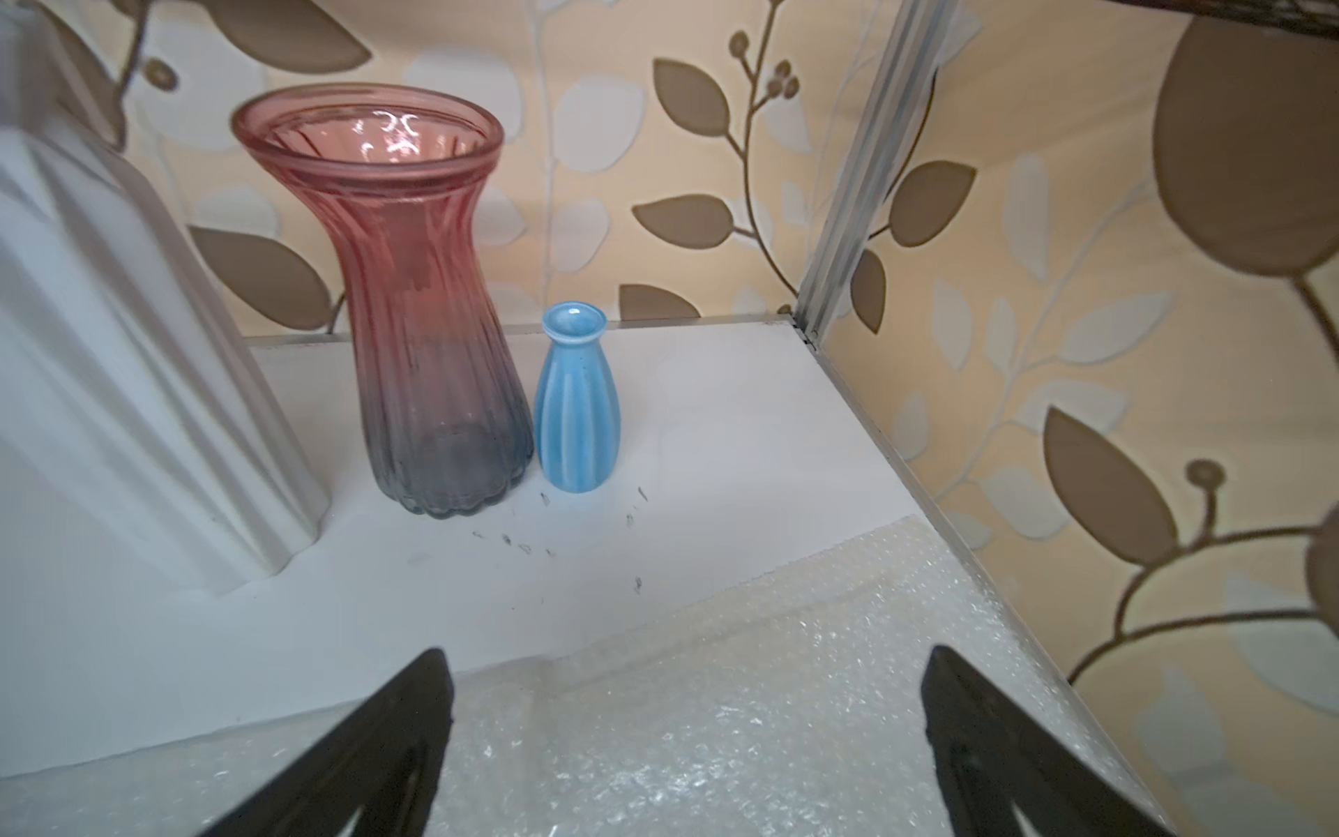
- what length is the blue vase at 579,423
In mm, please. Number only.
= 126
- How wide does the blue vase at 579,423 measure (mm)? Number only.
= 51
